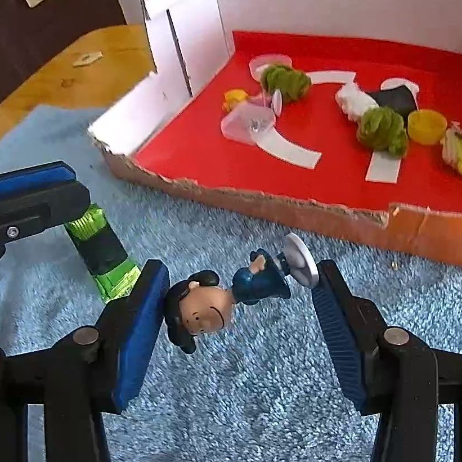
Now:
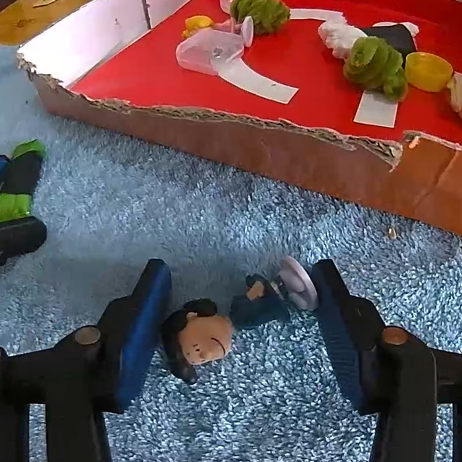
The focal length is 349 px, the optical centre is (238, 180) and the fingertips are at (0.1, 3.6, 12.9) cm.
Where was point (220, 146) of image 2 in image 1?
[265, 209]
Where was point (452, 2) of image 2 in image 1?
[449, 53]
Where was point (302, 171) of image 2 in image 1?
[326, 226]
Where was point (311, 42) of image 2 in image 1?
[330, 106]
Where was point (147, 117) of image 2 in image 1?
[210, 191]
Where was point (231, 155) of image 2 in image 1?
[273, 215]
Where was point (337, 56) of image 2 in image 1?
[352, 120]
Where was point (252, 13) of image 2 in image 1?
[280, 85]
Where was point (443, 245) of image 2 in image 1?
[434, 272]
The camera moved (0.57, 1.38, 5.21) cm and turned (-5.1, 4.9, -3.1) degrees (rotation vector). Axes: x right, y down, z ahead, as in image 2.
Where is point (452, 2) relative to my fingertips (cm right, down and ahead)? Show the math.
Same point in image 1: (449, 53)
Lens distortion: too large to triangulate
Estimated depth ~ 20.9 cm
Right of the camera ~ 16.9 cm
Down from the camera ~ -14.0 cm
From the fingertips = (right, down, depth) - fingertips = (16.9, -14.0, 20.9) - (0.1, 3.6, 12.9) = (16.8, -17.6, 8.0) cm
Between the fingers? no
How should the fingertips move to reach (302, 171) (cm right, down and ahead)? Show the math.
Same point in image 1: (326, 226)
Lens distortion: too large to triangulate
Estimated depth ~ 13.2 cm
Right of the camera = (x - centre x) * depth / focal length = (302 - 238) * 13.2 / 349 = 2.4 cm
Down from the camera = (y - centre y) * depth / focal length = (171 - 180) * 13.2 / 349 = -0.3 cm
From the fingertips = (right, down, depth) - fingertips = (2.4, -0.3, 13.2) - (0.1, 3.6, 12.9) = (2.3, -3.9, 0.3) cm
Between the fingers? no
